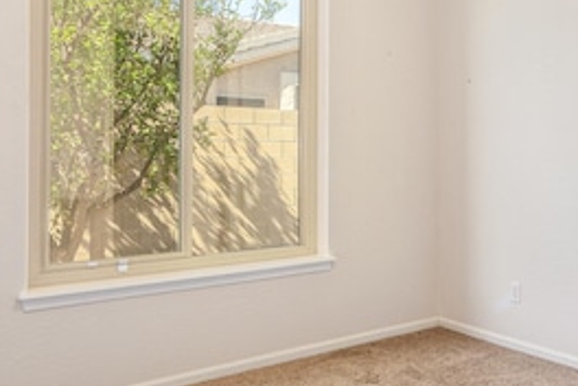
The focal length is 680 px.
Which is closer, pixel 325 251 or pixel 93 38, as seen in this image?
pixel 93 38

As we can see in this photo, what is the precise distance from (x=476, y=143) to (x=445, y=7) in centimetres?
88

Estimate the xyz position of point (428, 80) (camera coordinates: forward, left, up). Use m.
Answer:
(4.09, -0.87, 0.70)

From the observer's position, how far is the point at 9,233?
2.88 meters

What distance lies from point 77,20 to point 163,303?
1.32 metres

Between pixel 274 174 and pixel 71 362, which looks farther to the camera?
pixel 274 174

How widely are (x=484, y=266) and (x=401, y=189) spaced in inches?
26.0

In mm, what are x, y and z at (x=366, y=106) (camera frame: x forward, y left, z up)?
(3854, -457, 501)

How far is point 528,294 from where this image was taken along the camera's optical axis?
11.7ft

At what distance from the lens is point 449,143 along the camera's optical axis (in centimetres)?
405

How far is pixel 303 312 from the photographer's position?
12.1 feet

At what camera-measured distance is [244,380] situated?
3.38 meters

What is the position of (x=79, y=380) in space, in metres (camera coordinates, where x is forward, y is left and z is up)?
(3.08, 0.86, -0.78)

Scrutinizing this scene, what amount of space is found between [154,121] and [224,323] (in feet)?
3.39

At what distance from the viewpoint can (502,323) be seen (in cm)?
375

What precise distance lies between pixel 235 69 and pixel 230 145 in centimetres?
40

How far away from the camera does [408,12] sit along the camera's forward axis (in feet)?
13.0

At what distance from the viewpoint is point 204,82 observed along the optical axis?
3.47 meters

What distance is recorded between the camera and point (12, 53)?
9.37 feet

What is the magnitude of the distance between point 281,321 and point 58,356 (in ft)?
3.57
